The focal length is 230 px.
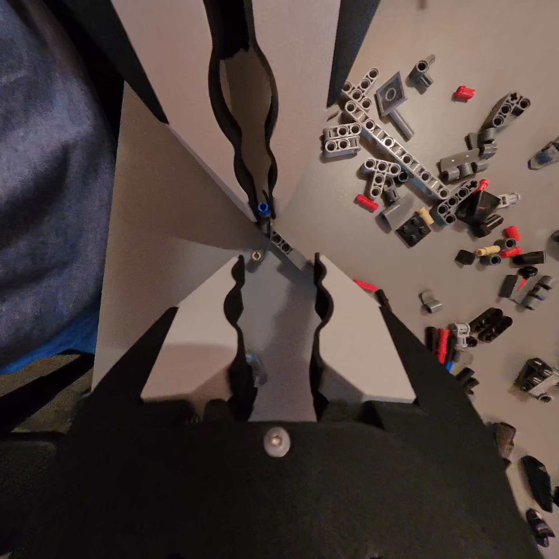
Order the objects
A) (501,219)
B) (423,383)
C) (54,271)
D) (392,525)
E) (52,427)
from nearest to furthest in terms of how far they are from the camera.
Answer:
(392,525) < (423,383) < (501,219) < (54,271) < (52,427)

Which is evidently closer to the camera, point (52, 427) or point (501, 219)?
point (501, 219)

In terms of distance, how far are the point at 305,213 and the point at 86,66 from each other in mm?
224

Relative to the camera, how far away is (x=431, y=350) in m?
0.162

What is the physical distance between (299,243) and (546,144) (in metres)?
0.172

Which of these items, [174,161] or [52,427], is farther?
[52,427]

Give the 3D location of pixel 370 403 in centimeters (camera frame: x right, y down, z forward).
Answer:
(2.4, 3.3, 6.2)

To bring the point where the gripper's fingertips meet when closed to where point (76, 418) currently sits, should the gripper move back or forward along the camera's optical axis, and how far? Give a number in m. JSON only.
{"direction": "back", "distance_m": 0.096}

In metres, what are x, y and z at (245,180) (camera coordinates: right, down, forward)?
(-0.017, -0.049, 0.117)

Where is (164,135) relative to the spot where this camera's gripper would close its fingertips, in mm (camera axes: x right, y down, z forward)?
(-77, -81, 5)

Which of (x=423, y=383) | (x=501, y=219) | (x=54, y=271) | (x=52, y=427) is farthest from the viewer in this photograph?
(x=52, y=427)

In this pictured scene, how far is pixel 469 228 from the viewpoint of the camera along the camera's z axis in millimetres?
158

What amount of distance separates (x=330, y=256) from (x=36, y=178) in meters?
0.201

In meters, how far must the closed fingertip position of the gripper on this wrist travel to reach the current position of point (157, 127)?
0.120

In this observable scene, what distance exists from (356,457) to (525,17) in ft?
0.861

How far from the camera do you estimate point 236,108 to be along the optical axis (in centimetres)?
15.5

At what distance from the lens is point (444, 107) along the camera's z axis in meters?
0.152

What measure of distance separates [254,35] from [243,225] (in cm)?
9.9

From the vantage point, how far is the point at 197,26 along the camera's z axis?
0.224 ft

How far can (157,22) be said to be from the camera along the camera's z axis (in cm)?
6.7

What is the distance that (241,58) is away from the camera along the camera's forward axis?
152 mm

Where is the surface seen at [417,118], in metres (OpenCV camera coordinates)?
(0.090, -0.105, 0.153)

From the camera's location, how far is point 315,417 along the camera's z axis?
170 mm

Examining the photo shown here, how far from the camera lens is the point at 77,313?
210 mm

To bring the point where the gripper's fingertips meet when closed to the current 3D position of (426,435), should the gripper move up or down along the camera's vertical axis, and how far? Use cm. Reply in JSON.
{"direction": "down", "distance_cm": 5.1}

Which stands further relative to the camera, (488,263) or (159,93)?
(488,263)

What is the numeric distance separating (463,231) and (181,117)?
178 millimetres
